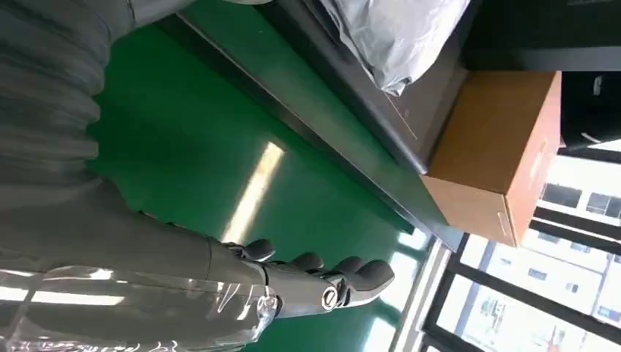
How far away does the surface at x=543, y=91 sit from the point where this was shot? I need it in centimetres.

Its depth is about 43.1 cm.

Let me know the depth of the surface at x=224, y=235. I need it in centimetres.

34.6 cm or so.

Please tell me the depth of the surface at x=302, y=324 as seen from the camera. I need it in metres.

About 0.482 m.

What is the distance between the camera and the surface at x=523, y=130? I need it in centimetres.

Around 42.2 cm.

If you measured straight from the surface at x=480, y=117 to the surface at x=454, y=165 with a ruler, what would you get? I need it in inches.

About 3.1 in apart.

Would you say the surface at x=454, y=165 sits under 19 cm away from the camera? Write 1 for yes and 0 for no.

0

